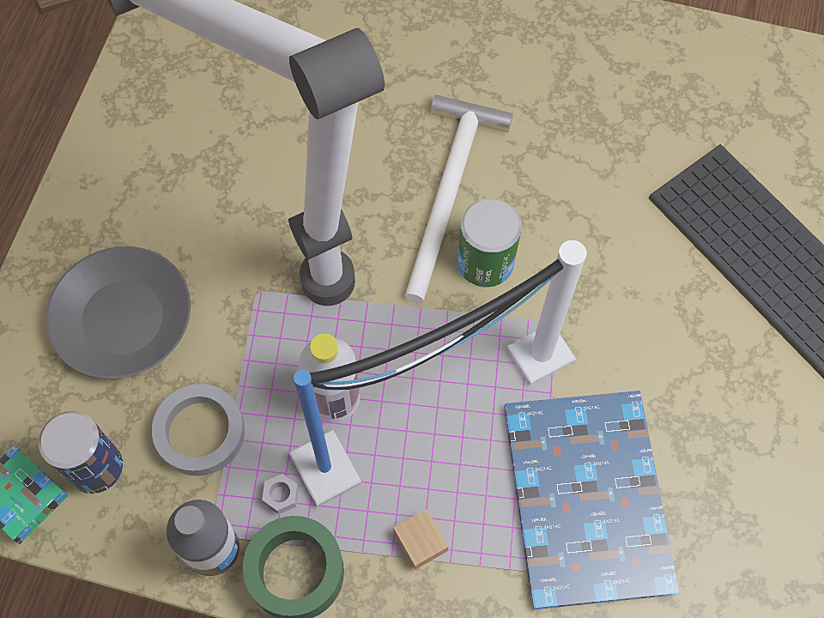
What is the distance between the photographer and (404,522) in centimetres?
127.1

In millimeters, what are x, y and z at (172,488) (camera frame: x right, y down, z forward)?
(-285, 215, 1315)

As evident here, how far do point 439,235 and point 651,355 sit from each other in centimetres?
31.0

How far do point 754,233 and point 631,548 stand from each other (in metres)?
0.453

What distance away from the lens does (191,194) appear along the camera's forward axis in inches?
58.05

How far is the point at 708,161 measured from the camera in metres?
1.479

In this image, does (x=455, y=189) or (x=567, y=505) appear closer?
(x=567, y=505)

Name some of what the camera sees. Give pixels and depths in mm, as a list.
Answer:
- can (81, 451): 1207 mm
- nut (275, 484): 1300 mm

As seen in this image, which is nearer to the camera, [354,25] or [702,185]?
[702,185]

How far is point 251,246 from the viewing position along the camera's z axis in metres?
1.444

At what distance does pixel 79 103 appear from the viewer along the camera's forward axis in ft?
5.023

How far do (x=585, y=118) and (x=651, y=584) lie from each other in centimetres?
63.8

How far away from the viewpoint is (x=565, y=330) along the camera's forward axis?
139.9 cm

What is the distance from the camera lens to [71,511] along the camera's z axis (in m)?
1.303

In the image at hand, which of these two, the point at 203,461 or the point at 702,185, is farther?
the point at 702,185

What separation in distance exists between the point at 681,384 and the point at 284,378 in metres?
0.493

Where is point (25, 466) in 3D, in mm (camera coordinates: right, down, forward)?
(-455, 186, 1298)

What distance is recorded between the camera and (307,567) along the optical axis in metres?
1.279
